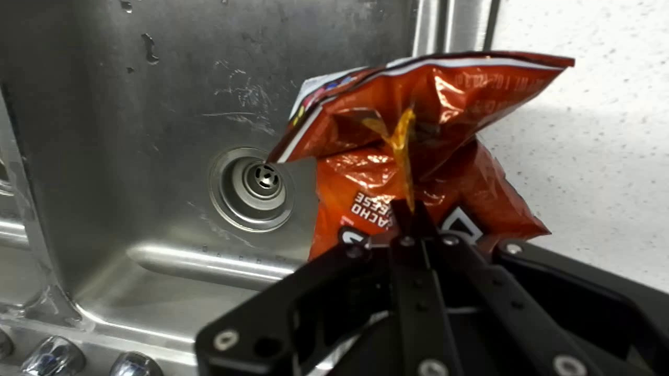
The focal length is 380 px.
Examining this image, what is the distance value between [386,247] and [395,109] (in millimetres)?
52

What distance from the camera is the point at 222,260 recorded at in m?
0.510

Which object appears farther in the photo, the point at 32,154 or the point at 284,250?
the point at 284,250

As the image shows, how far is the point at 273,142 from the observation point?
0.453 m

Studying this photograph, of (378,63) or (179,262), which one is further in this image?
(179,262)

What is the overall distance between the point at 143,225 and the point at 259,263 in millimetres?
168

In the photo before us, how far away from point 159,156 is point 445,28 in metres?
0.385

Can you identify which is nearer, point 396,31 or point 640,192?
point 640,192

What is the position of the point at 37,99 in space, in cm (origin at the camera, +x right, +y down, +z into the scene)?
(-29.8, -8.4, 37.9)

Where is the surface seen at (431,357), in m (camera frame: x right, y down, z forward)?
(0.018, 0.033, 0.072)

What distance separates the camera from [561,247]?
299 millimetres

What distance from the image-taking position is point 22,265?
0.522m

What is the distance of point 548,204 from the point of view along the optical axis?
0.288 metres

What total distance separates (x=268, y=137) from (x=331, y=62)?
0.381 ft

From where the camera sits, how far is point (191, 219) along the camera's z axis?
1.688ft

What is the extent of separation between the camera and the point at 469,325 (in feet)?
0.300

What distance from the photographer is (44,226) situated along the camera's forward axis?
0.404 meters

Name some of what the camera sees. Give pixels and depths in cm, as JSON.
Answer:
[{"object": "crumpled orange packet", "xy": [439, 140], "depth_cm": 14.5}, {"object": "counter", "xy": [601, 183], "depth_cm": 27.5}]
